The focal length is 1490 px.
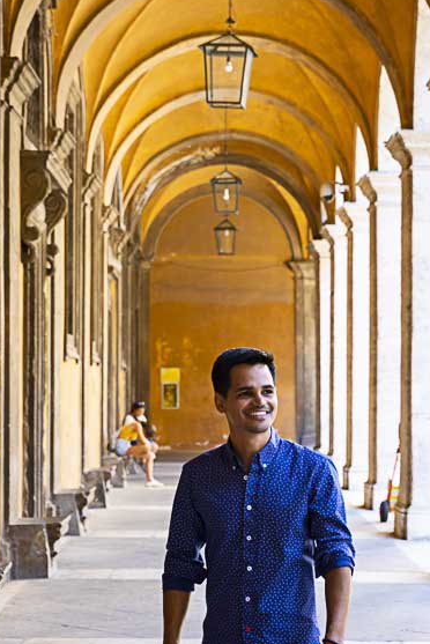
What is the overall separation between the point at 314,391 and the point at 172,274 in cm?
669

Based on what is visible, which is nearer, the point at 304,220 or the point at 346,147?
the point at 346,147

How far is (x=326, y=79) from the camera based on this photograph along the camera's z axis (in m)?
20.2

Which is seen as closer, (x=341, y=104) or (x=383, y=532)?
(x=383, y=532)

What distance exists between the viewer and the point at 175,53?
20.5 meters

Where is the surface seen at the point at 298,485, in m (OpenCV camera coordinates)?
(0.21, 0.41, 3.74)

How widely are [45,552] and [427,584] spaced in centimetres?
285

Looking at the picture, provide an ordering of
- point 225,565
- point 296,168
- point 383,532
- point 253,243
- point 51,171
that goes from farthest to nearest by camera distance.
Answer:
point 253,243
point 296,168
point 383,532
point 51,171
point 225,565

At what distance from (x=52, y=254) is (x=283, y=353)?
2466 cm

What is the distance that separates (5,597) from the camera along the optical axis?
32.9ft

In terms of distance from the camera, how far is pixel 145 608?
965 cm

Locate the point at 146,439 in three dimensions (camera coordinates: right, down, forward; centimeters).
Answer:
(-101, 174, 2203)

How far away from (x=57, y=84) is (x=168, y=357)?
24098mm

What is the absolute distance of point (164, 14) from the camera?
19090 millimetres

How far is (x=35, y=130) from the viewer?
43.9 feet

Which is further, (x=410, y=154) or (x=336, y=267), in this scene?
(x=336, y=267)

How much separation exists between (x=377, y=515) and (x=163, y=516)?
94.8 inches

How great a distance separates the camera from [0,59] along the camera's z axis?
10.7 m

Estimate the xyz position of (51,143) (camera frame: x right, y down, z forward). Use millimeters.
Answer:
(-1482, -1615, 13569)

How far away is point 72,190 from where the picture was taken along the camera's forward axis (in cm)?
1672

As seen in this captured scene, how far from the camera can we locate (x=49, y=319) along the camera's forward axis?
1377 centimetres

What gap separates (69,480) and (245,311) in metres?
22.4

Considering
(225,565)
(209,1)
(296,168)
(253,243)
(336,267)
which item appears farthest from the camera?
(253,243)
